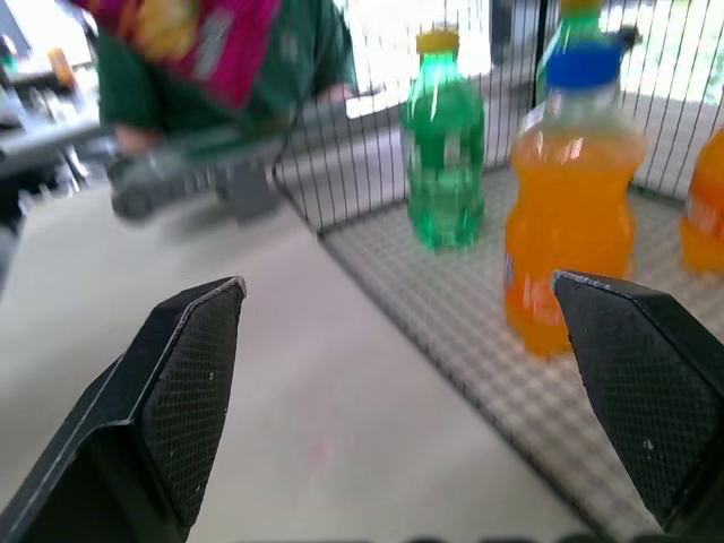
Prompt: Planning a pinch grasp: is the green bottle at (445, 143) narrower than the 1 inch finger gap?
Response: No

Prompt: Please estimate the real-world length of the green bottle at (445, 143), taking its longest visible dimension. Use inches.
Response: Looks like 6.6 inches.

Prompt: camera to the green bottle at (445, 143) distance pls
Use inches.
Response: Roughly 13.3 inches from the viewpoint.

